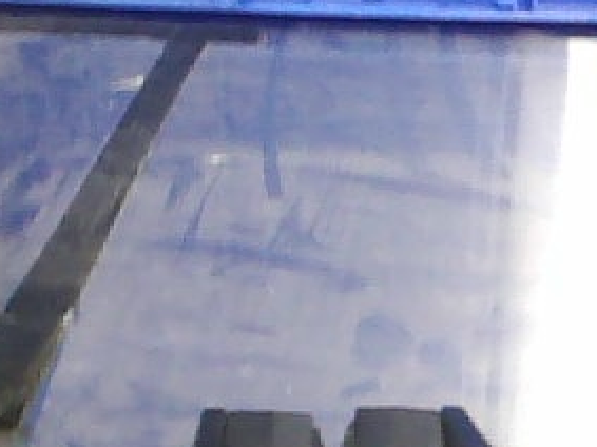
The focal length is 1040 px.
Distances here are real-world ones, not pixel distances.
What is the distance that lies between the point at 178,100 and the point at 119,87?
28 millimetres

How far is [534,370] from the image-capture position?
0.862 ft

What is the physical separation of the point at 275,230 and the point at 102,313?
60 mm

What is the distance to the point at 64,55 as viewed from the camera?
0.436 meters

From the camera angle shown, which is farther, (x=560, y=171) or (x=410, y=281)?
(x=560, y=171)

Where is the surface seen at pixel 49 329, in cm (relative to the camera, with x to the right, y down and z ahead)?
(-6.6, 2.8, 27.9)

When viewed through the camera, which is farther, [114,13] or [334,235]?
[114,13]

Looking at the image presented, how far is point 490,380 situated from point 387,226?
2.87 inches

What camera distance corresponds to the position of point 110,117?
1.273 feet

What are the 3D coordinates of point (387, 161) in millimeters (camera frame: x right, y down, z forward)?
(30, -21, 354)

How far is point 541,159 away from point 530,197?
2.7cm

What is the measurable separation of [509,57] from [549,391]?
205mm

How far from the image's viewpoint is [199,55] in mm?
432

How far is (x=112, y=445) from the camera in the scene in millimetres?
243

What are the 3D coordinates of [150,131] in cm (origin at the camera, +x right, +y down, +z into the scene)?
(-5.3, -3.3, 37.7)

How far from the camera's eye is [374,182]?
1.120ft

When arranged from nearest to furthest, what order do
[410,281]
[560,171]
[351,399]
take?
[351,399], [410,281], [560,171]

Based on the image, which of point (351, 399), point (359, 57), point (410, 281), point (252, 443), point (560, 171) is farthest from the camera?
point (359, 57)

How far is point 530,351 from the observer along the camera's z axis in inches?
10.58

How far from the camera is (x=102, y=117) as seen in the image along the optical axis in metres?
0.388

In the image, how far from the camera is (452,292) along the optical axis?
0.289 meters

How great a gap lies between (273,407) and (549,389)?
6.8cm
